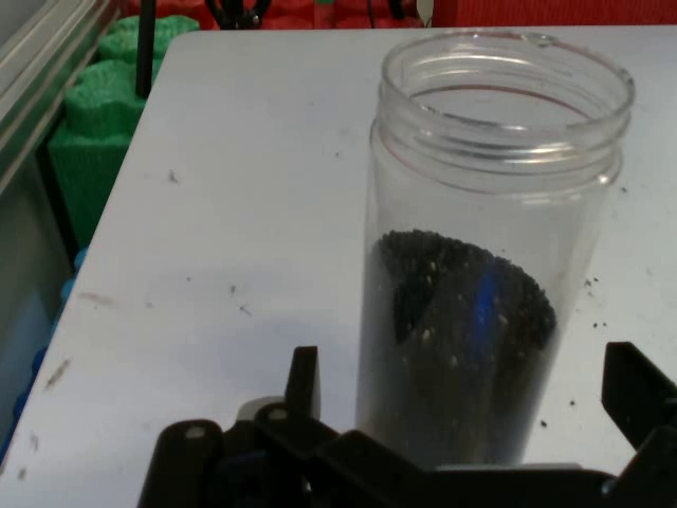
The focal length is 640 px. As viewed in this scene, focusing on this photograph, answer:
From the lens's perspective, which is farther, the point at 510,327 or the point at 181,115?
the point at 181,115

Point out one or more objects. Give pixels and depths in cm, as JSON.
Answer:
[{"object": "lidless upright jar", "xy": [481, 265], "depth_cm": 16.2}]

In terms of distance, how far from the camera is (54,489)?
0.878ft

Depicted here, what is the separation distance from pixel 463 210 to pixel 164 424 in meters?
0.199

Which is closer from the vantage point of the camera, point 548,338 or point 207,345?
point 548,338

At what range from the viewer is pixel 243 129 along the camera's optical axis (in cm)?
52.3

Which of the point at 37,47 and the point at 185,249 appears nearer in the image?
the point at 185,249

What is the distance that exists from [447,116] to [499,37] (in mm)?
56

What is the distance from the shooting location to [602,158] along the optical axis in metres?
0.151

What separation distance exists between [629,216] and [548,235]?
308mm

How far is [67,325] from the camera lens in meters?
0.343

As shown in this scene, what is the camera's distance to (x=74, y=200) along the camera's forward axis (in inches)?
28.06

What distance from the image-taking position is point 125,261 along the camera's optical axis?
386mm

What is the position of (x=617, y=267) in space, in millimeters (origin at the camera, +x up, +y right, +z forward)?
(-8, 168, 389)

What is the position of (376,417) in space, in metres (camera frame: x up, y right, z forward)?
(-0.055, 0.013, 0.218)

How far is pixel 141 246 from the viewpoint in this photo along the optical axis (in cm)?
39.8

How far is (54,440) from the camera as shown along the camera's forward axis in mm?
286

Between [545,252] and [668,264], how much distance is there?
0.273m
